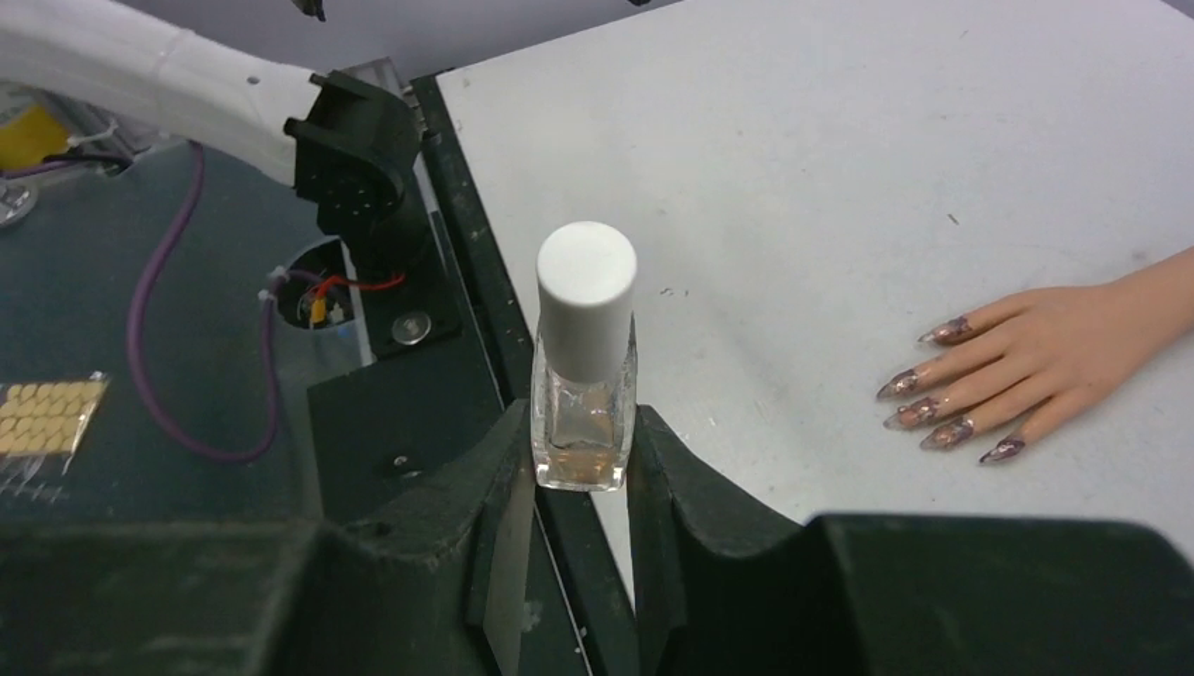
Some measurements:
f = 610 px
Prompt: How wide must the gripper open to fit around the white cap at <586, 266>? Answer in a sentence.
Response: Edge to edge, the white cap at <586, 266> spans 1.4 centimeters.

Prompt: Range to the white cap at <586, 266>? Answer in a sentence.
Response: The white cap at <586, 266> lies at roughly 9.1 centimeters from the camera.

